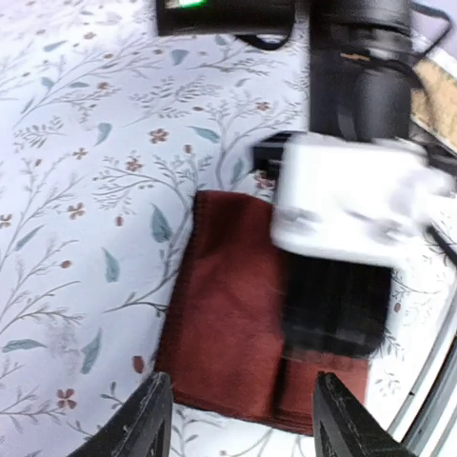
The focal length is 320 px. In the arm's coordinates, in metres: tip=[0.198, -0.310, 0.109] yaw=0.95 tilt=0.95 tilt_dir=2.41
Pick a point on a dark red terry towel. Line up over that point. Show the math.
Dark red terry towel: at (220, 349)
Where the gripper would land: (220, 386)
Offset right in the image ≈ 0.001 m
Offset up in the image ≈ 0.021 m
Image right, in the arm's axes = (cos(yaw), sin(yaw)) = (cos(0.95), sin(0.95)) = (0.582, 0.813)
Image up, in the arm's axes = (-sin(yaw), cos(yaw)) = (-0.813, 0.582)
Move = offset right × image right + offset up × image up = 0.001 × (0.582, 0.813) + 0.021 × (-0.813, 0.582) = (-0.016, 0.013) m
Target = tip + move = (0.198, -0.310) + (-0.016, 0.013) = (0.182, -0.297) m
Distance to move = √((-0.016)² + 0.013²) = 0.021 m
Lined up before moving (within 0.02 m)? 0.021 ≥ 0.02, so no
